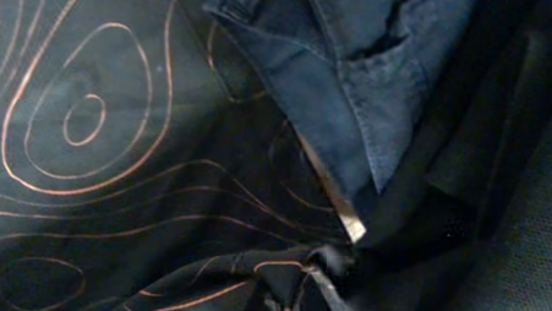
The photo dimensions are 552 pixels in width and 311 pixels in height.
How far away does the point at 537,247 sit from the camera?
0.094 meters

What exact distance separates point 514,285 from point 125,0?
175 millimetres

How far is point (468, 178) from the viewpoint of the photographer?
4.94 inches

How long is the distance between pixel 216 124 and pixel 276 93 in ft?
0.100

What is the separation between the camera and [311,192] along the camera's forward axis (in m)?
0.182

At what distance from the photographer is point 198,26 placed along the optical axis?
0.172m

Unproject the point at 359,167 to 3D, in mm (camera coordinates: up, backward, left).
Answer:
(-5, -174, -37)

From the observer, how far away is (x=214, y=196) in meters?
0.185

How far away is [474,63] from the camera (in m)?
0.127

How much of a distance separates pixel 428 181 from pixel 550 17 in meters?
0.060

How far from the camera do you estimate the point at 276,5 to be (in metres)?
0.141

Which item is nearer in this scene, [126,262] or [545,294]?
[545,294]

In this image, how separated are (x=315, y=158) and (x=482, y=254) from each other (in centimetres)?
8.8

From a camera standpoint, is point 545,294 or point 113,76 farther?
point 113,76

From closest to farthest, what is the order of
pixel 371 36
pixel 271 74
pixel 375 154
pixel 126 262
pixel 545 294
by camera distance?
pixel 545 294 → pixel 371 36 → pixel 375 154 → pixel 271 74 → pixel 126 262

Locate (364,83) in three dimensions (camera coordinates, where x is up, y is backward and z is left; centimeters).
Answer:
(2.3, -12.5, -2.8)

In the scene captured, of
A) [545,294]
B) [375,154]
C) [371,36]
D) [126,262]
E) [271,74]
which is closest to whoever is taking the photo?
[545,294]

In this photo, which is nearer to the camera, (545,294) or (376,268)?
(545,294)

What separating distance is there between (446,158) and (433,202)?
0.017m

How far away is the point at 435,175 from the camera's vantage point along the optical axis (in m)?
0.134

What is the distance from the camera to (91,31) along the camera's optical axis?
0.172 meters

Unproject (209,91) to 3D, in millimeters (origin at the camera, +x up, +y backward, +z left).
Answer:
(28, -177, 29)

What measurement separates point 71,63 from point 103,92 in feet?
0.059
